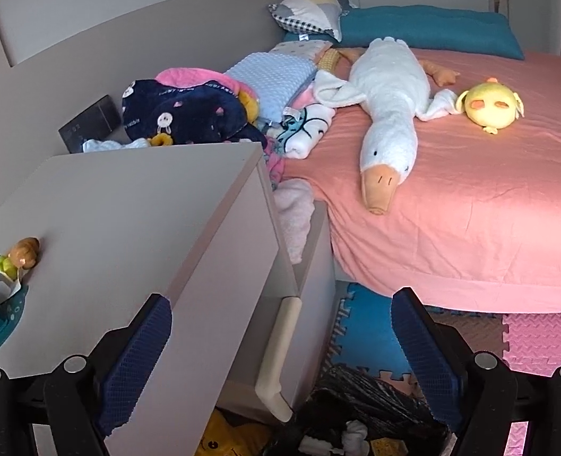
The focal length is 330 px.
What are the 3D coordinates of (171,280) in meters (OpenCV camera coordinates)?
(-0.089, 0.043, 0.254)

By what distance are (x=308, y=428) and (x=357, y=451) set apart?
14.2 cm

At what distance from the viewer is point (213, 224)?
0.998 feet

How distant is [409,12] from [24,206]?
6.306 ft

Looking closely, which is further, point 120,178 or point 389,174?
point 389,174

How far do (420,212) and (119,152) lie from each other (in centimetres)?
63.3

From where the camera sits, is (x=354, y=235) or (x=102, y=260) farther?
(x=354, y=235)

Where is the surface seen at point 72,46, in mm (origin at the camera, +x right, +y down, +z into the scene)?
(-469, -400, 537)

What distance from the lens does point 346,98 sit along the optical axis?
35.95 inches

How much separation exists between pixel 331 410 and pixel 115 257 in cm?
63.9

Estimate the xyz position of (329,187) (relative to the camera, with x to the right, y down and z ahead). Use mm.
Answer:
(117, -96, 764)

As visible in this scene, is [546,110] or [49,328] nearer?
[49,328]

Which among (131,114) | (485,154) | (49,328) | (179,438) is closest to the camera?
(49,328)

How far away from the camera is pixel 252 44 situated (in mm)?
1350

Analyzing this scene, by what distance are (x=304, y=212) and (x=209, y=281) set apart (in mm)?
429

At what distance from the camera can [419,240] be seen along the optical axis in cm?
74.7

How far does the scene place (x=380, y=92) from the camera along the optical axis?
851 millimetres

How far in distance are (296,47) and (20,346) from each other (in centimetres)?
156.2

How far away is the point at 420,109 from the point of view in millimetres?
855

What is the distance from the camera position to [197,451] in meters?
0.65

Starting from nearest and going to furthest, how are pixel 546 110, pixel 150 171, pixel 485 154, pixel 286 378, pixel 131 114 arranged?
1. pixel 150 171
2. pixel 286 378
3. pixel 131 114
4. pixel 485 154
5. pixel 546 110

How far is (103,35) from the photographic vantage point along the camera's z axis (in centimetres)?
60.8

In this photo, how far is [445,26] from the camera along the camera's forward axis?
134.1 cm
